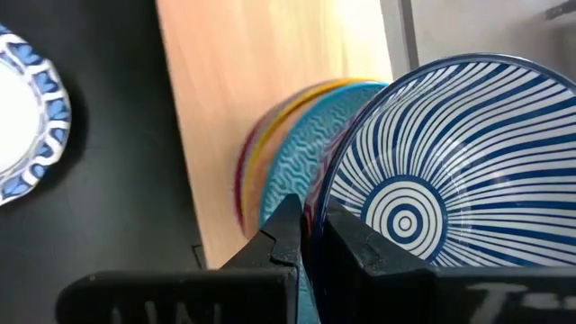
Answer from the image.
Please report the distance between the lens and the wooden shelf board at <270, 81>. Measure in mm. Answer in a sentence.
In this image, the depth of the wooden shelf board at <270, 81> is roughly 232 mm.
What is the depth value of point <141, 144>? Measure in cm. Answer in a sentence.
The z-distance from the camera to point <141, 144> is 33.0 cm.
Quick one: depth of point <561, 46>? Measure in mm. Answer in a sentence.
Along the camera's viewing axis, point <561, 46> is 2215 mm out.
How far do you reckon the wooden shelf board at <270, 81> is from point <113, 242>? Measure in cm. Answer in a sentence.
Point <113, 242> lies at a distance from the wooden shelf board at <270, 81> of about 24.6 cm.
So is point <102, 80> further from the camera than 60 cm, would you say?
No.
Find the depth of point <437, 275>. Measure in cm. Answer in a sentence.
Point <437, 275> lies at roughly 3.6 cm from the camera.
